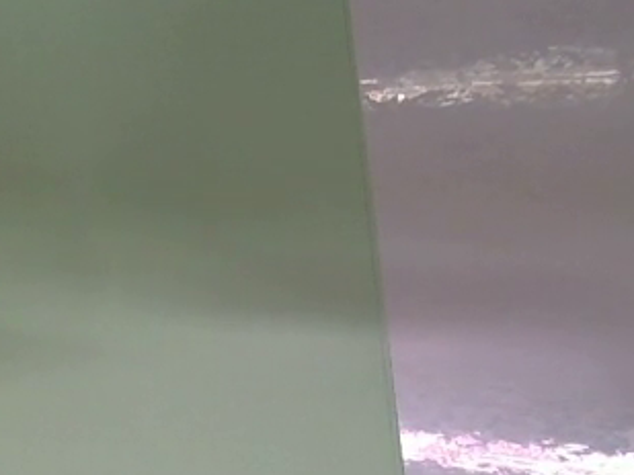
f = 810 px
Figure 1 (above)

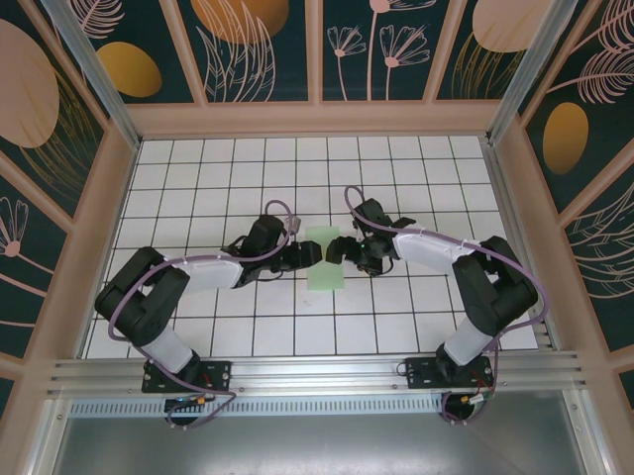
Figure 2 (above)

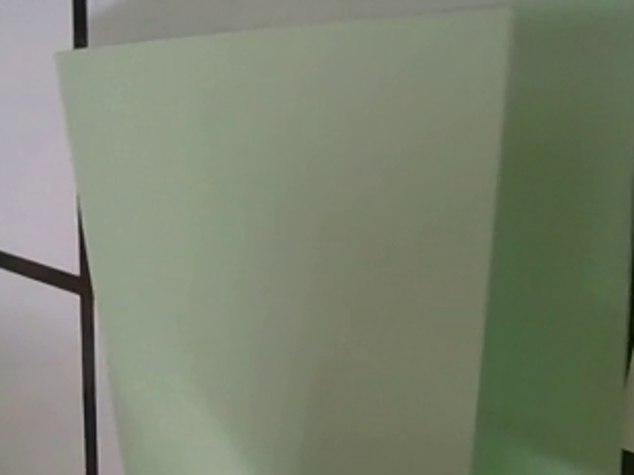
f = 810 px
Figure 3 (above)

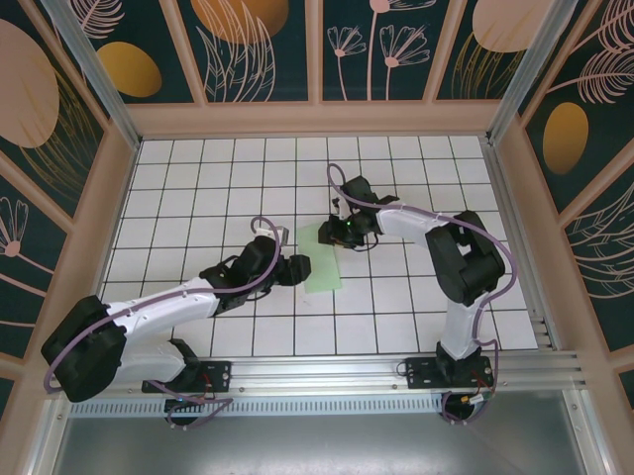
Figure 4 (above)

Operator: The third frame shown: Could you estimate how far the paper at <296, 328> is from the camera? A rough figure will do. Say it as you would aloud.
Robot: thirteen centimetres
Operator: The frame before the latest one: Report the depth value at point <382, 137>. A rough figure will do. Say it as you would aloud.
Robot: eleven centimetres
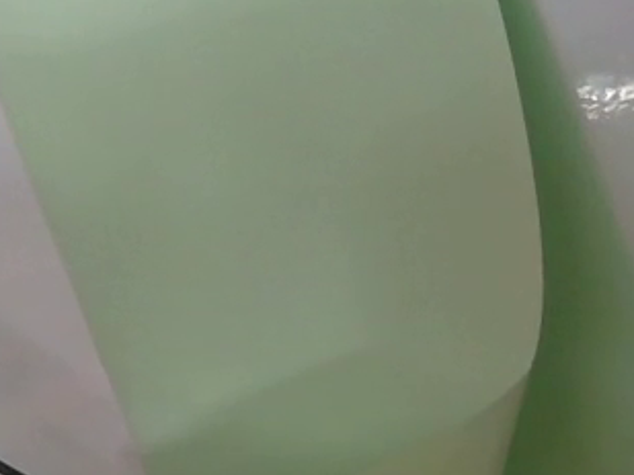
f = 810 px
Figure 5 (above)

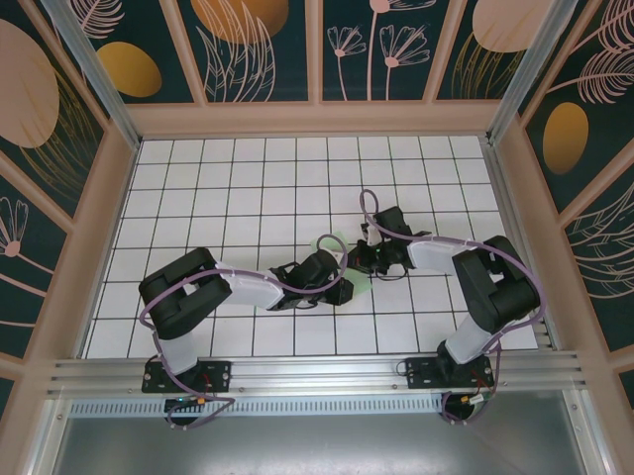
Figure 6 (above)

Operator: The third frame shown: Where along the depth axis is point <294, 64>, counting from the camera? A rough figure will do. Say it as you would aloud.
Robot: twelve centimetres
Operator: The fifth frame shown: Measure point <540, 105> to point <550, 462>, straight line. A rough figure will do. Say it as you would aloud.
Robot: four centimetres
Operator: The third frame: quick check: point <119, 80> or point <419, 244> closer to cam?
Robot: point <419, 244>
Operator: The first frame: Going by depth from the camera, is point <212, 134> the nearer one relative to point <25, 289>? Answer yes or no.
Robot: yes
